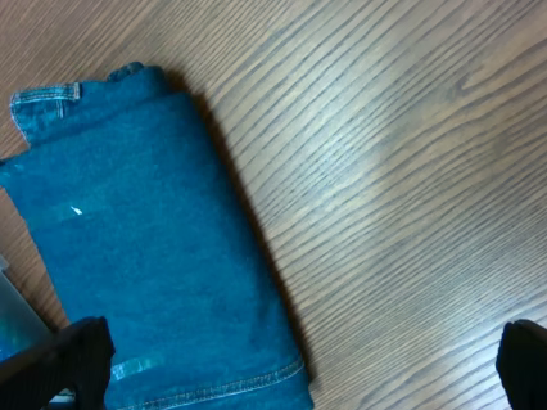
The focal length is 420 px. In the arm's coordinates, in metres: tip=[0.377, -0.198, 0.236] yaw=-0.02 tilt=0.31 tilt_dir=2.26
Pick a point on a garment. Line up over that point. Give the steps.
Garment: at (116, 183)
Where the gripper would land: (368, 174)
Gap right in the image: about -0.184 m
Gap up in the image: about -0.005 m
Image right, in the arm's axes = (cos(yaw), sin(yaw)) = (cos(-0.02), sin(-0.02)) = (1.000, -0.020)
Image up, in the arm's axes = (-sin(yaw), cos(yaw)) = (0.020, 1.000)
Move = gap right * image right + gap up * image up = -0.184 * (1.000, -0.020) + (-0.005) * (0.020, 1.000) = (-0.184, -0.001) m
New position = tip + move = (0.377, -0.198) + (-0.184, -0.001) = (0.193, -0.199) m
Distance to move = sqrt((-0.184)^2 + (-0.001)^2) = 0.184 m
Lined up to begin with (within 0.02 m)? 0.184 >= 0.02, so no
